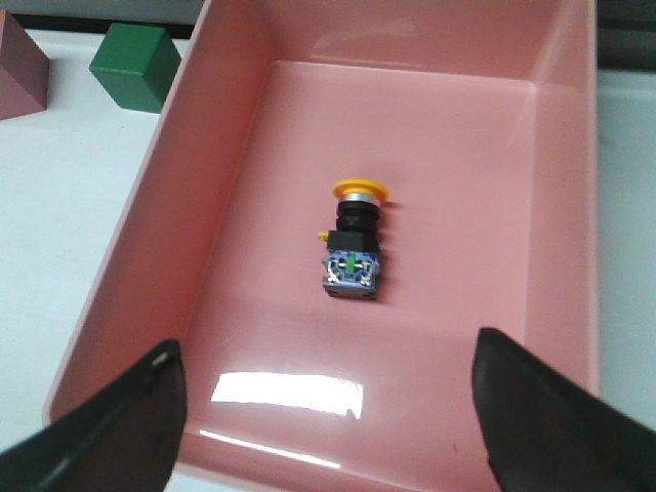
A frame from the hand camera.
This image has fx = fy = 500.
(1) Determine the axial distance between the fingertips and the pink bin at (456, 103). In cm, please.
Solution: 30.8 cm from the fingertips.
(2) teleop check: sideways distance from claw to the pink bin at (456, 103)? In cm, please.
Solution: Roughly 9.7 cm right for the pink bin at (456, 103).
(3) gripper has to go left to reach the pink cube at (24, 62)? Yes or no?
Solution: Yes.
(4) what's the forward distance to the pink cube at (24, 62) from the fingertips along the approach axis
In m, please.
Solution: About 0.347 m.
